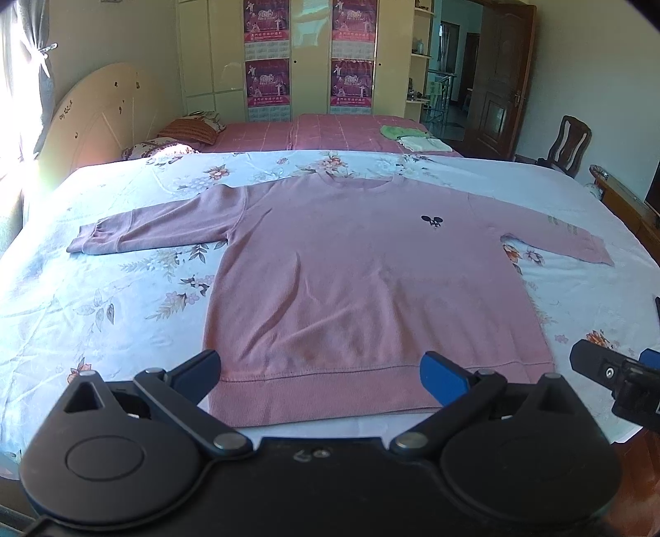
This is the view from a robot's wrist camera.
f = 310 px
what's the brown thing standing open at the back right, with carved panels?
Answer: a wooden door
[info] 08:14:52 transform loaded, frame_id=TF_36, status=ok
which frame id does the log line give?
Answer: the frame id in the log is TF_36.
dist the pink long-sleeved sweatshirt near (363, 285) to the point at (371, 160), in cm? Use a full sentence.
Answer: The actual distance between the pink long-sleeved sweatshirt near (363, 285) and the point at (371, 160) is close to 47.6 centimeters.
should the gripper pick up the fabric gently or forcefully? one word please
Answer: gently
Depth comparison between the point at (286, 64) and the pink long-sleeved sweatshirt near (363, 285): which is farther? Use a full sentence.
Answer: Looking at the point at (286, 64) and the pink long-sleeved sweatshirt near (363, 285), the one further back is the point at (286, 64).
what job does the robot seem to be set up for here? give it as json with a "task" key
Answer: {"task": "folding clothes"}
